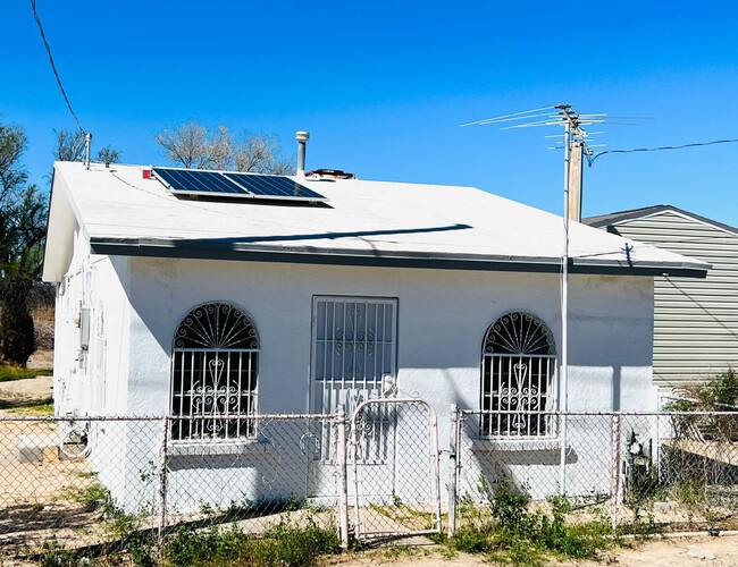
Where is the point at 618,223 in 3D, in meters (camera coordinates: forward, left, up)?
(16.30, -4.35, 1.04)

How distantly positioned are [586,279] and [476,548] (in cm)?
382

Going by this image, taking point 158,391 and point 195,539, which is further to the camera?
point 158,391

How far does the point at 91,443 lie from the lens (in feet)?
39.5

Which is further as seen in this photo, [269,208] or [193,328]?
[269,208]

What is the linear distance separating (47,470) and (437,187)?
7.51 m

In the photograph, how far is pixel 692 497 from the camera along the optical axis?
997 centimetres

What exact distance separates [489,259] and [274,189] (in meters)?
3.51

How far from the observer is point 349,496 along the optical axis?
9.95m

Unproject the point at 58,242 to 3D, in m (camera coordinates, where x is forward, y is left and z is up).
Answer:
(16.34, 5.43, 0.73)

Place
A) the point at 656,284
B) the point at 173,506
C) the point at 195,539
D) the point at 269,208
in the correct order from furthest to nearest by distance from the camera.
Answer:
the point at 656,284 > the point at 269,208 > the point at 173,506 > the point at 195,539

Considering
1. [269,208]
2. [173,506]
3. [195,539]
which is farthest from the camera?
[269,208]

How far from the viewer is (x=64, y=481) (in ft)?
35.8

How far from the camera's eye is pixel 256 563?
739cm

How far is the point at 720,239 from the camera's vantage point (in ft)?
55.9

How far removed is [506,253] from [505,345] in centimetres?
112

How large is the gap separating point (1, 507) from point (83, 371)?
3.54 m

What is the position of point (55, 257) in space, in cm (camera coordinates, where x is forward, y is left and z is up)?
(1741, 585, 48)

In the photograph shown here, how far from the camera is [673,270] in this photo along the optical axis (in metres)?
10.7

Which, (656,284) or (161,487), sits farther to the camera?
(656,284)

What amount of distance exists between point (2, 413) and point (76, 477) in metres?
7.70

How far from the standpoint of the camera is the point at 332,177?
1530 cm

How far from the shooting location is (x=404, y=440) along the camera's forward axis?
33.6ft
